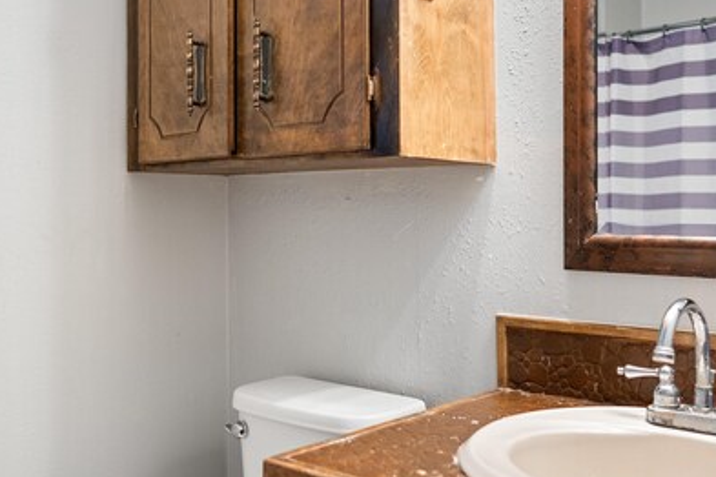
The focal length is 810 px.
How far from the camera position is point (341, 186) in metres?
1.73

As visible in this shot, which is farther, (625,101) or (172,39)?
(172,39)

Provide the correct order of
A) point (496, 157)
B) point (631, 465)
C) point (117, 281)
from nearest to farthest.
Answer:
point (631, 465) → point (496, 157) → point (117, 281)

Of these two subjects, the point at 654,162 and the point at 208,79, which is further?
the point at 208,79

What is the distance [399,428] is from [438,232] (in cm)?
50

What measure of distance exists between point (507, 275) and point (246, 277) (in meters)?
0.72

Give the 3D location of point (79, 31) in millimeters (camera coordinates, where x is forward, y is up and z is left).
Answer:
(1667, 426, 575)

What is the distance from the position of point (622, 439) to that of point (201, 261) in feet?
3.63

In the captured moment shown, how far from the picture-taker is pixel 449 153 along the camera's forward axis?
4.51ft

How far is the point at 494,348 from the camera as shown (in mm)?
1487

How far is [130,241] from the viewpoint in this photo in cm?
177

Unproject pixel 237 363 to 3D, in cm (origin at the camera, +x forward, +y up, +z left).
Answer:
(196, -30, 29)

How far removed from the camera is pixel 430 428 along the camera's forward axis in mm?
1173

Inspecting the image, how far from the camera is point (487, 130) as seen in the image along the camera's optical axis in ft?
4.77

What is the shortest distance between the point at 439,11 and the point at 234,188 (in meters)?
0.80

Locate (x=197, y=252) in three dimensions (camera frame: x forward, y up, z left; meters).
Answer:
(1.91, -0.03, 0.38)

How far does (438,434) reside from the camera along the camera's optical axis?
1.14 m

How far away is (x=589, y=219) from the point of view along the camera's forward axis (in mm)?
1342

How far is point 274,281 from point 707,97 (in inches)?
40.0

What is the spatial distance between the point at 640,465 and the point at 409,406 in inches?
19.4

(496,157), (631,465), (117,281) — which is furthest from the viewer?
(117,281)

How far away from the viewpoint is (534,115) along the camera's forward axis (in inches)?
55.9
